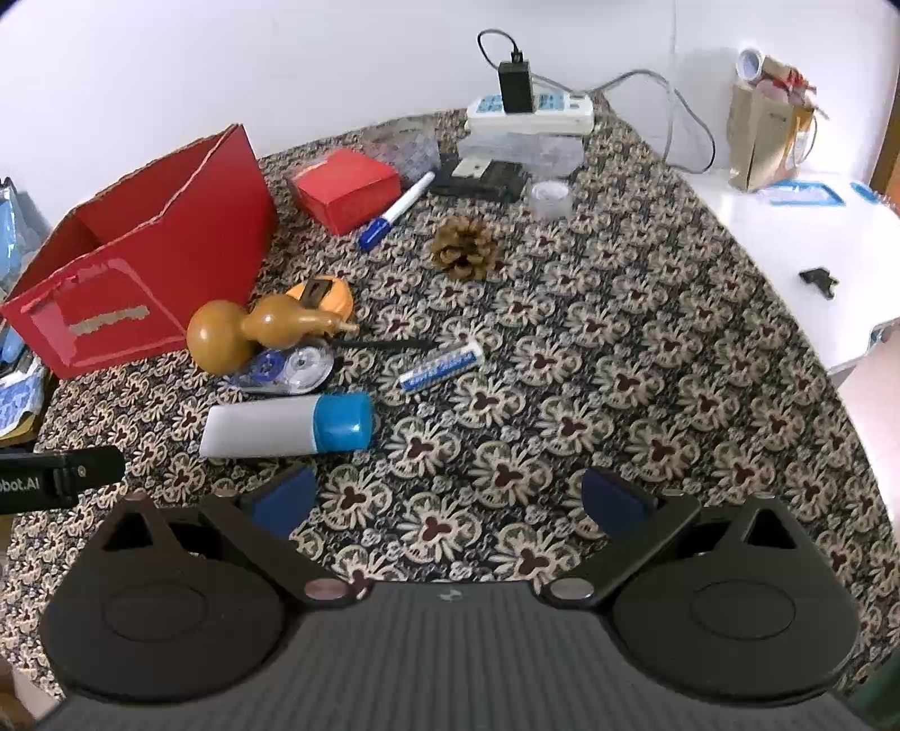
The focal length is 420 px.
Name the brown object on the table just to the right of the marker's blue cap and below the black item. A pine cone
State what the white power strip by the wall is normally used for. Supplying electricity to several plugs
Please work out how wide the pine cone at pixel <463, 253> is. I need it in cm. 5.4 cm.
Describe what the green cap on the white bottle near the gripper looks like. The cap on the white bottle is blue, not green.
The open red cardboard box at pixel <140, 270> — depth in cm? 25.4 cm.
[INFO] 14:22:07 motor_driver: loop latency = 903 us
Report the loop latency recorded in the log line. The recorded loop latency is 903 us.
